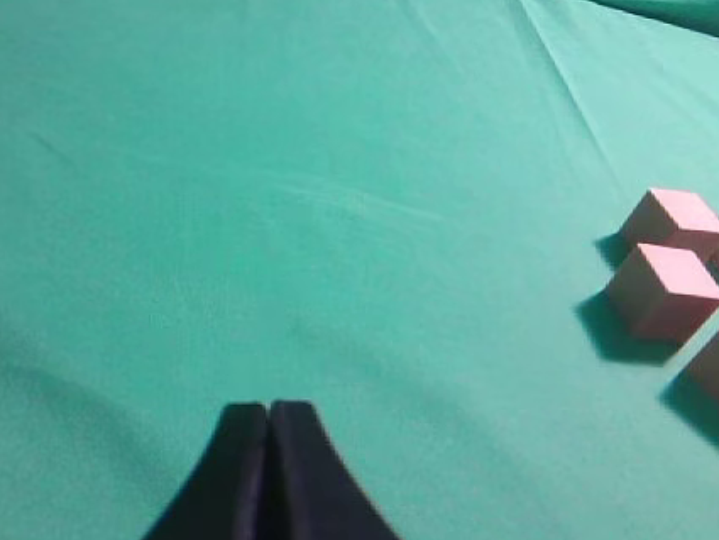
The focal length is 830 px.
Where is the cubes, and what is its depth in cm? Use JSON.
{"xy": [664, 288], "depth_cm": 33.2}
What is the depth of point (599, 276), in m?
0.374
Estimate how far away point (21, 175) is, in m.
0.331
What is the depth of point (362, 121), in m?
0.425
